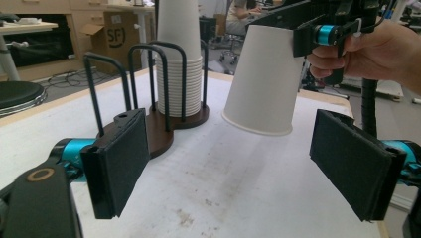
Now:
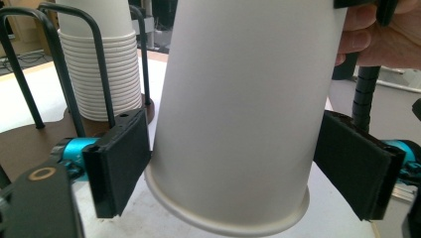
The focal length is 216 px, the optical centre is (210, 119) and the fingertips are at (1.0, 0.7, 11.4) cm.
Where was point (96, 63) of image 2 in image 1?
[180, 77]
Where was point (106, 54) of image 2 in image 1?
[186, 71]
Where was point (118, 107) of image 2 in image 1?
[188, 107]
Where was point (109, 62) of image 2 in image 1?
[186, 77]
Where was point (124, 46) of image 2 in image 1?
[195, 66]
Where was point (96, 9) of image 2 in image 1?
[181, 42]
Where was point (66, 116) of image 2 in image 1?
[150, 113]
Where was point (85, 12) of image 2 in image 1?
[179, 46]
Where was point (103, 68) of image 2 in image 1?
[184, 80]
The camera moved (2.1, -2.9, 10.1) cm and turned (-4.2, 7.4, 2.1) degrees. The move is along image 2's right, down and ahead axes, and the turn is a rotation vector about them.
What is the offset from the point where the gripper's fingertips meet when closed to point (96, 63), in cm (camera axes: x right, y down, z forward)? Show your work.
Match in image 1: (180, 77)
Lens distortion: small
Corrected for the turn = (180, 77) rotated by (4.2, -7.4, -2.1) degrees = (148, 61)
Disparity in x = 148 - 96 = 52 px
Pixels from centre = 148 - 210 = -62 px
Depth = (focal length * move right - pixels from centre * move ahead) / disparity = (216 * 2.1 - (-62) * 10.1) / 52 = (453.6 - (-626.2)) / 52 = 1079.8 / 52 = 20.8 cm
Right of the camera = (x - centre x) * depth / focal length = (96 - 210) * 20.8 / 216 = -11.0 cm
Down from the camera = (y - centre y) * depth / focal length = (63 - 119) * 20.8 / 216 = -5.4 cm
From the fingertips = (right, down, depth) - fingertips = (-11.0, -5.4, 20.8) - (1.0, 0.7, 11.4) = (-12.0, -6.1, 9.4) cm
Between the fingers? no
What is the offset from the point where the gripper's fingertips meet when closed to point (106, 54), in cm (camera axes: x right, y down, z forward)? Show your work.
Match in image 1: (186, 71)
Lens distortion: small
Corrected for the turn = (186, 71) rotated by (4.2, -7.4, -2.1) degrees = (154, 54)
Disparity in x = 154 - 106 = 48 px
Pixels from centre = 154 - 210 = -56 px
Depth = (focal length * move right - pixels from centre * move ahead) / disparity = (216 * 2.1 - (-56) * 10.1) / 48 = (453.6 - (-565.6)) / 48 = 1019.2 / 48 = 21.2 cm
Right of the camera = (x - centre x) * depth / focal length = (106 - 210) * 21.2 / 216 = -10.2 cm
Down from the camera = (y - centre y) * depth / focal length = (54 - 119) * 21.2 / 216 = -6.4 cm
From the fingertips = (right, down, depth) - fingertips = (-10.2, -6.4, 21.2) - (1.0, 0.7, 11.4) = (-11.2, -7.1, 9.8) cm
Between the fingers? no
